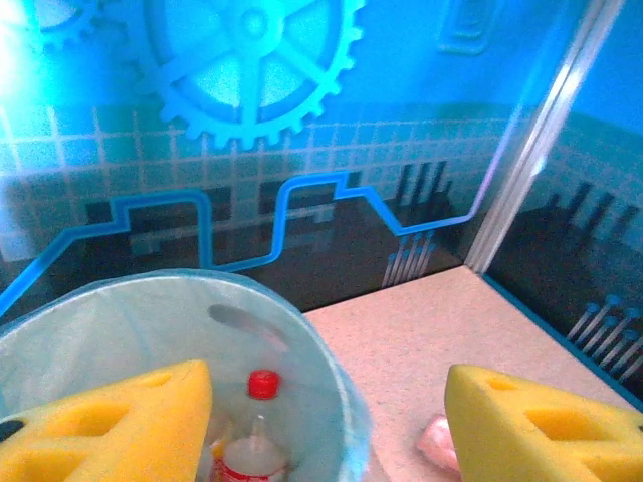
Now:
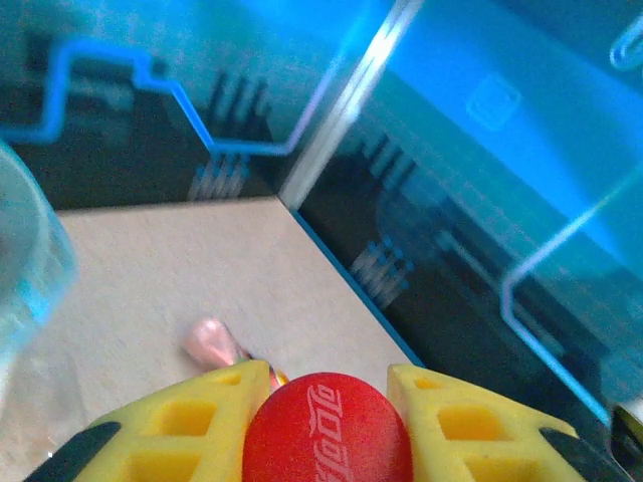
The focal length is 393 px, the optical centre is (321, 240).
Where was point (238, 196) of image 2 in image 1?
[425, 271]
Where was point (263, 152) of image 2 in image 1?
[446, 223]
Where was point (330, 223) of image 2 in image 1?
[529, 284]
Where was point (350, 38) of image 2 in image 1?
[525, 93]
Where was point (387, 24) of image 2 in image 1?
[567, 65]
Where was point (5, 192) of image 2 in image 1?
[293, 347]
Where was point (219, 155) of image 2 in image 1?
[407, 238]
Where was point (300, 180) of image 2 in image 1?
[486, 242]
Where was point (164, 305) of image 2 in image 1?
[387, 401]
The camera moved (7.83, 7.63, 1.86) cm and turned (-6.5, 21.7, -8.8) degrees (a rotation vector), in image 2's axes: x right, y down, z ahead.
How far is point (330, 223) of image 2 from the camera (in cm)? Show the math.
Match in image 1: (529, 284)
Lens distortion: small
Without the rotation = (529, 284) rotated by (6.5, -21.7, 8.8) degrees = (358, 254)
Parallax in y = 254 − 223 = 31 px
Pixels from centre = 254 − 240 = 14 px
Depth = (focal length × move down − pixels from centre × move ahead) / parallax = (393 × 7.63 − 14 × 1.86) / 31 = (2998.59 − 26.04) / 31 = 2972.55 / 31 = 95.9 cm
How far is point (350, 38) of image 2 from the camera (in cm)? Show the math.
Match in image 1: (525, 93)
Lens distortion: small
Without the rotation = (525, 93) rotated by (6.5, -21.7, 8.8) degrees = (386, 81)
Parallax in y = 81 − 38 = 43 px
Pixels from centre = 81 − 240 = -159 px
Depth = (focal length × move down − pixels from centre × move ahead) / parallax = (393 × 7.63 − (-159) × 1.86) / 43 = (2998.59 − (-295.74)) / 43 = 3294.33 / 43 = 76.6 cm
